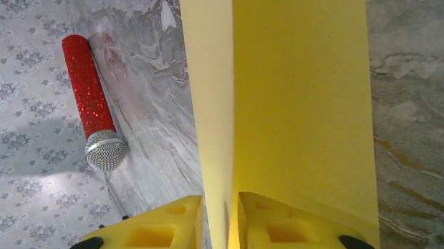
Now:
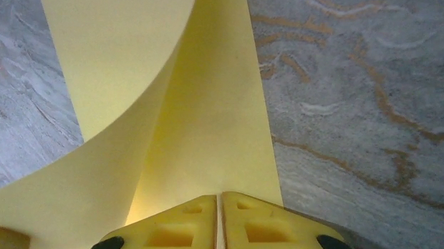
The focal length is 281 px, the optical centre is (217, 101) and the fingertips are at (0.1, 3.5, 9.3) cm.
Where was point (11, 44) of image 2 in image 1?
[162, 112]
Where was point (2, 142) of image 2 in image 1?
[143, 175]
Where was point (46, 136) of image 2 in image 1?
[182, 189]
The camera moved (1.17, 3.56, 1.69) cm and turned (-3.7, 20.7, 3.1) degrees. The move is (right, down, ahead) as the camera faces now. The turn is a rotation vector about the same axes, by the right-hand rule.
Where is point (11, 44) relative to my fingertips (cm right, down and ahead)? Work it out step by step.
Same point in image 1: (162, 112)
Lens distortion: small
With the camera's turn undone = (162, 112) rotated by (3.7, -20.7, -3.1) degrees = (43, 100)
Parallax in y = 100 - 44 = 56 px
Pixels from centre = 100 - 101 = -1 px
Depth = (focal length * move down - pixels from centre * move ahead) / parallax = (281 * 3.56 - (-1) * 1.69) / 56 = (1000.36 - (-1.69)) / 56 = 1002.05 / 56 = 17.9 cm
Right of the camera: about -13.4 cm
Down from the camera: about -3.7 cm
From the fingertips = (right, down, depth) - fingertips = (-13.4, -3.7, 17.9) - (0.1, 3.5, 9.3) = (-13.5, -7.2, 8.6) cm
If I closed now, would that point be between the fingertips? no
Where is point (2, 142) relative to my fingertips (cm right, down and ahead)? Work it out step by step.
Same point in image 1: (143, 175)
Lens distortion: small
With the camera's turn undone = (143, 175) rotated by (3.7, -20.7, -3.1) degrees = (24, 175)
Parallax in y = 175 - 142 = 33 px
Pixels from centre = 175 - 101 = 74 px
Depth = (focal length * move down - pixels from centre * move ahead) / parallax = (281 * 3.56 - 74 * 1.69) / 33 = (1000.36 - 125.06) / 33 = 875.3 / 33 = 26.5 cm
Right of the camera: about -20.6 cm
Down from the camera: about 3.9 cm
From the fingertips = (right, down, depth) - fingertips = (-20.6, 3.9, 26.5) - (0.1, 3.5, 9.3) = (-20.7, 0.4, 17.2) cm
If I closed now, would that point be between the fingertips? no
